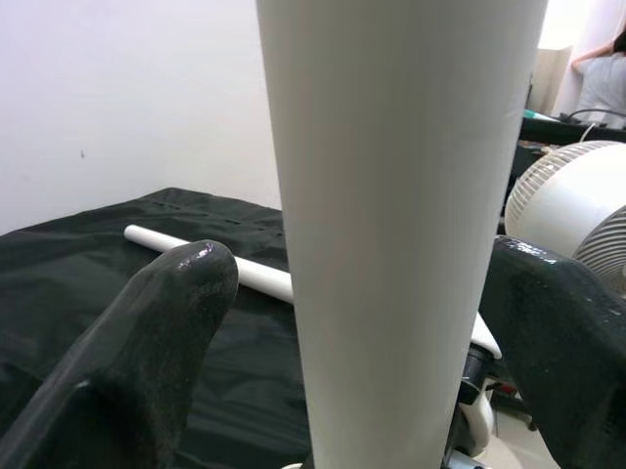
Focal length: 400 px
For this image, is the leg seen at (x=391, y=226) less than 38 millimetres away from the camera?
no
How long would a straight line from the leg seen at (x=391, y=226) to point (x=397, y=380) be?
Around 3.3 centimetres.
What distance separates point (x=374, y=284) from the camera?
Its depth is about 6.4 centimetres.
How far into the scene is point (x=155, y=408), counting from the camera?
Somewhere near 6.1 centimetres.
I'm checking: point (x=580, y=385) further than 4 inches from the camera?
no
